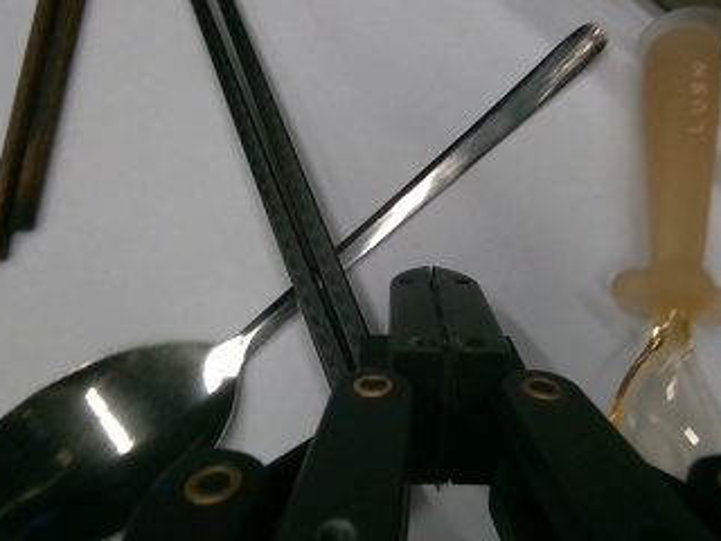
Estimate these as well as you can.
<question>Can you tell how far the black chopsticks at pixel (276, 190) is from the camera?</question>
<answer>Maybe 0.126 metres.</answer>
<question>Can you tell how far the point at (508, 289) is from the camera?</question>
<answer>Maybe 0.115 metres.</answer>
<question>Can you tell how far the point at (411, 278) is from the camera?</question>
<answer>Maybe 0.094 metres.</answer>
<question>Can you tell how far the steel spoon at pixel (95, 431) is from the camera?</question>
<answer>Maybe 0.101 metres.</answer>
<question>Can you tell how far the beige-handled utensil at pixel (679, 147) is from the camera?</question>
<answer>Maybe 0.114 metres.</answer>
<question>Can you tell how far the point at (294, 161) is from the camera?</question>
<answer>Maybe 0.129 metres.</answer>
